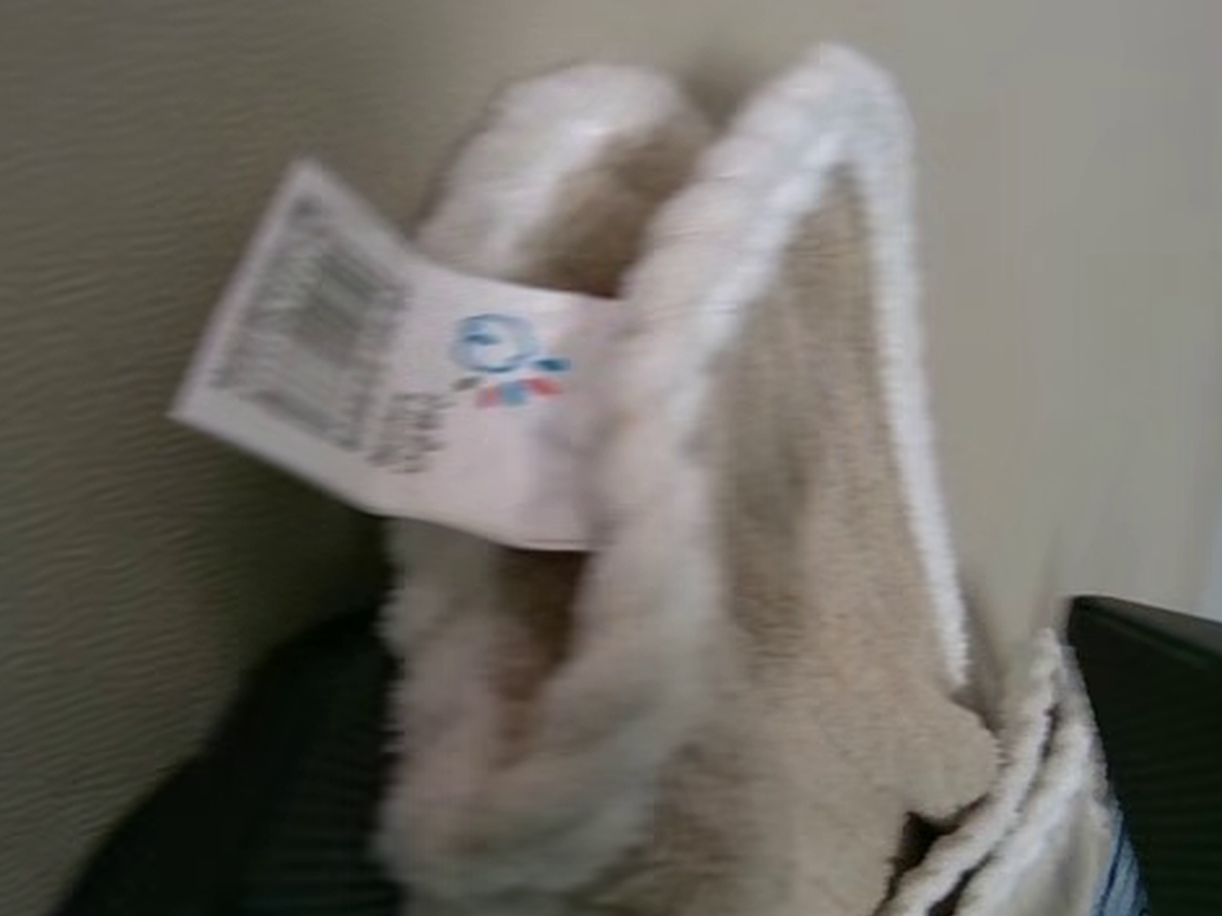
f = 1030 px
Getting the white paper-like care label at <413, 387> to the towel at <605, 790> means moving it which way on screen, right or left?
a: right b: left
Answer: a
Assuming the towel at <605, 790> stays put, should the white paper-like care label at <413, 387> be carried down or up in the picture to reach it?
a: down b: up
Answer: a
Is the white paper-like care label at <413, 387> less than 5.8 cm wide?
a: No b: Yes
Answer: b
